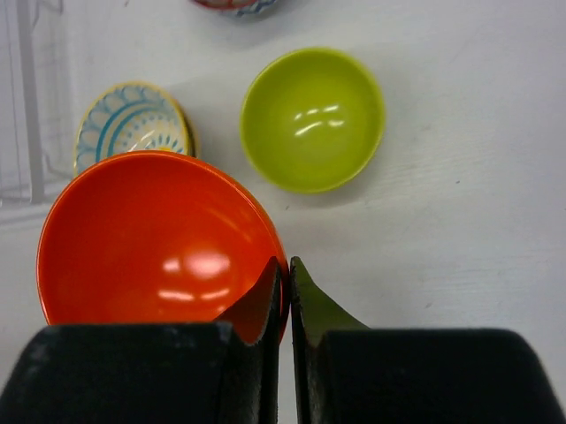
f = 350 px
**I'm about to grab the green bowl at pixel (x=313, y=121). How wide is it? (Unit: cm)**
Just about 10.8 cm.

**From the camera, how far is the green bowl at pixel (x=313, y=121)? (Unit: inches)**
Estimated at 11.6 in.

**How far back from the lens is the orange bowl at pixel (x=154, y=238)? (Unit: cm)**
Around 17.3 cm.

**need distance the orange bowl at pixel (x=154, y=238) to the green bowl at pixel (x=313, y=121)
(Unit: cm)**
Roughly 17.7 cm in a straight line.

